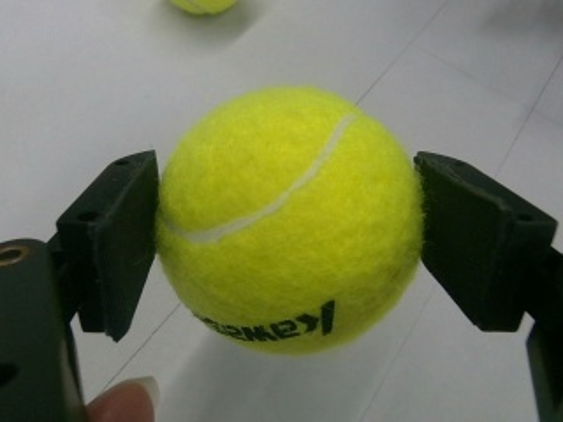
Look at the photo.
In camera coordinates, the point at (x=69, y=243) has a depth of 7.4 centimetres.
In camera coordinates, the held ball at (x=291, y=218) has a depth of 8.0 centimetres.
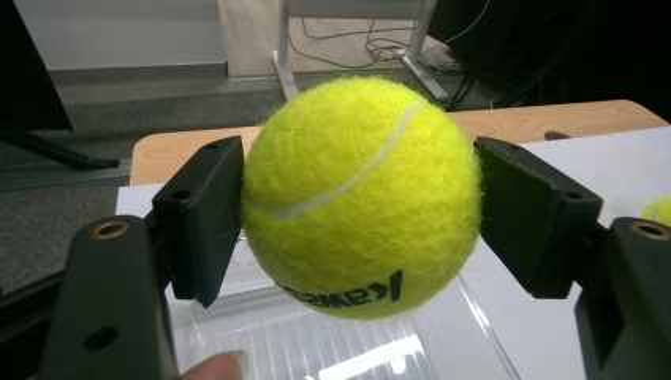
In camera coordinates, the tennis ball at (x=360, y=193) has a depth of 8.0 centimetres.
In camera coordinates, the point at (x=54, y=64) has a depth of 143.4 centimetres.
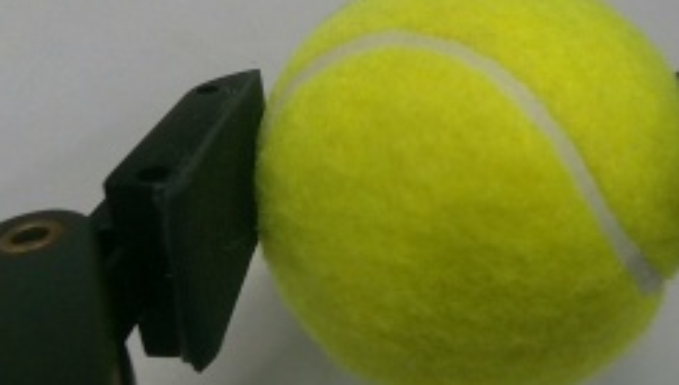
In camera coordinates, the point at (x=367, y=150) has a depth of 8.2 centimetres.
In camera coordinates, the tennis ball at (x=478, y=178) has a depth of 7.6 centimetres.
